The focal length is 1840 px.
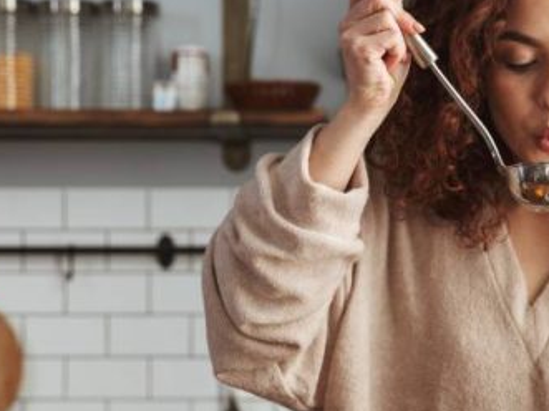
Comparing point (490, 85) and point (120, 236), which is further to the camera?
point (120, 236)

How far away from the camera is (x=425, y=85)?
2107mm

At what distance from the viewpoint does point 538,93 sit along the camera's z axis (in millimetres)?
1945

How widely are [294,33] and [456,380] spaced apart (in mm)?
2311

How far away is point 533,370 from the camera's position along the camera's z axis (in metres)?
2.03

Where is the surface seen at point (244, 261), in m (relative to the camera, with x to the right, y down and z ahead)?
(-0.03, 0.06, 1.89)

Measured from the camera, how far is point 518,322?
204 cm

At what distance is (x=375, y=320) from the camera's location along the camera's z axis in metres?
2.11

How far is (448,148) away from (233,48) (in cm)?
221

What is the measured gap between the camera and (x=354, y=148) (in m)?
1.88

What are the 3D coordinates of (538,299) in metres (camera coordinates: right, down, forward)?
(0.30, 0.11, 2.06)

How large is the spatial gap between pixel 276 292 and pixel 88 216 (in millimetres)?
2396

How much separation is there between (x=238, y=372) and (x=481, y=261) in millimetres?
310

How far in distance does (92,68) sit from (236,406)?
2.70 ft

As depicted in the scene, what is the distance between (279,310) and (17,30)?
2.36m

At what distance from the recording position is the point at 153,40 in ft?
14.0

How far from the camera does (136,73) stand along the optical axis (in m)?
4.09

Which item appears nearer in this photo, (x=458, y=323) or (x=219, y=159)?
(x=458, y=323)

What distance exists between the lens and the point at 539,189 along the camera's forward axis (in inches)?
74.9

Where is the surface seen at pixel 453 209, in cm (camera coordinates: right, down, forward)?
(20, 0, 209)
